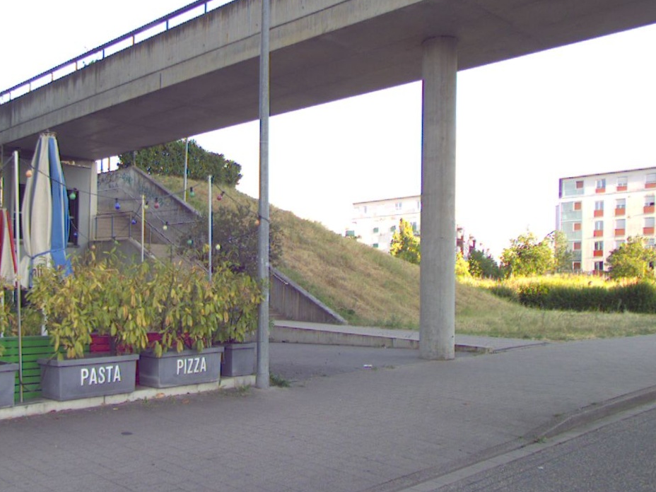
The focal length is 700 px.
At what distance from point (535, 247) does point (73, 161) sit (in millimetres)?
58664

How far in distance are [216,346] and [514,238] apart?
7096 centimetres

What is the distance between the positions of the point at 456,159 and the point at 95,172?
1946cm

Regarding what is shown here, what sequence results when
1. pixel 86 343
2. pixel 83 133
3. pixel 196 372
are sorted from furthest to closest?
1. pixel 83 133
2. pixel 196 372
3. pixel 86 343

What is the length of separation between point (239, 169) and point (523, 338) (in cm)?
1825

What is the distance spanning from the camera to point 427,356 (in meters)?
12.7

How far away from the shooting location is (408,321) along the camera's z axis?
834 inches

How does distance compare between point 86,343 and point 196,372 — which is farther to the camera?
point 196,372

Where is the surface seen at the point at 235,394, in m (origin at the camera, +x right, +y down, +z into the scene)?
(-1.09, 1.68, 8.14)

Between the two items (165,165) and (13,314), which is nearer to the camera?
(13,314)

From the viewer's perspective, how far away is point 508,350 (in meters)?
13.9

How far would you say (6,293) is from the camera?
20.6 feet

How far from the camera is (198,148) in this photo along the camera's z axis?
97.2ft

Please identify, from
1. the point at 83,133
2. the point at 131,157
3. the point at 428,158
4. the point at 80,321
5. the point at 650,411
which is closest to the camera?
the point at 80,321

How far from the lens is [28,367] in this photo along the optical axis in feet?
23.1

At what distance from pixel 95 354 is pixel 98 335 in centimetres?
24

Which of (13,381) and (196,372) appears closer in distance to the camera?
(13,381)

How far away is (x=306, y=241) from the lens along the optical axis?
27792 mm

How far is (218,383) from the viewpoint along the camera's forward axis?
28.2 ft

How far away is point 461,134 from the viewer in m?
13.3

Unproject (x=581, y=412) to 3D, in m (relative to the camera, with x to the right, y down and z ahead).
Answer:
(2.62, 1.71, 7.98)

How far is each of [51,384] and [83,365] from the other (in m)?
0.39

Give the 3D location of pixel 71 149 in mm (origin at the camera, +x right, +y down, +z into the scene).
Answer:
(-8220, -3023, 21693)
